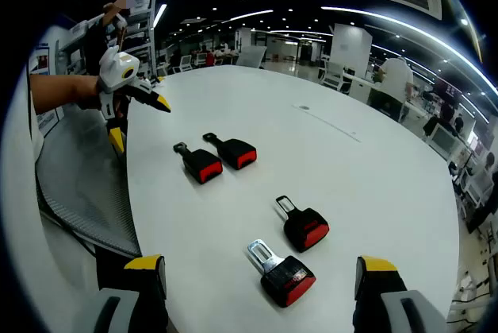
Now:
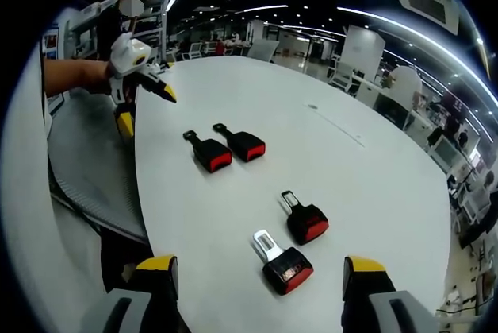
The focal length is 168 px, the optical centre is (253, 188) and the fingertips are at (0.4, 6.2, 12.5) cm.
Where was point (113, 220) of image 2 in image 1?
[105, 238]
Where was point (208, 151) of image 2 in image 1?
[197, 162]
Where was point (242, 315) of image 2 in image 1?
[242, 330]
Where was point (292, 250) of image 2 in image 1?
[290, 259]
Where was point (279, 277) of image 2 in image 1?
[279, 289]
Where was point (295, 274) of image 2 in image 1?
[296, 285]
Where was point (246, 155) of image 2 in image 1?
[236, 162]
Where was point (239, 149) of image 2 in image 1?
[230, 156]
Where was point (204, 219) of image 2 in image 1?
[196, 232]
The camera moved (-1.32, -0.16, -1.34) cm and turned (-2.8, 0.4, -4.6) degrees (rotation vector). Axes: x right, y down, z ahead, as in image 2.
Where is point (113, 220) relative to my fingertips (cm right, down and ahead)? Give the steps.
In image 1: (105, 238)
Lens distortion: too large to triangulate
Depth ≈ 18.8 cm
Right of the camera ≈ -21.3 cm
Down from the camera ≈ 4.9 cm
From the fingertips = (right, down, depth) - fingertips = (-21.3, 4.9, 18.8) - (0.4, 6.2, 12.5) = (-21.7, -1.3, 6.3) cm
Between the fingers? no
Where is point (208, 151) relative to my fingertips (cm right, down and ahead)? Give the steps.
In image 1: (197, 162)
Lens distortion: small
Without the rotation = (197, 162) rotated by (2.8, -0.4, 4.6) degrees = (198, 149)
Parallax in x = 198 - 208 = -10 px
Pixels from centre = 198 - 253 = -55 px
Depth = (focal length · move right - pixels from centre · move ahead) / parallax = (168 · (-1.32) - (-55) · (-1.34)) / (-10) = (-221.76 - 73.7) / (-10) = -295.46 / (-10) = 29.5 cm
Right of the camera ≈ -8.3 cm
Down from the camera ≈ -6.8 cm
From the fingertips = (right, down, depth) - fingertips = (-8.3, -6.8, 29.5) - (0.4, 6.2, 12.5) = (-8.7, -13.0, 17.0) cm
Between the fingers? no
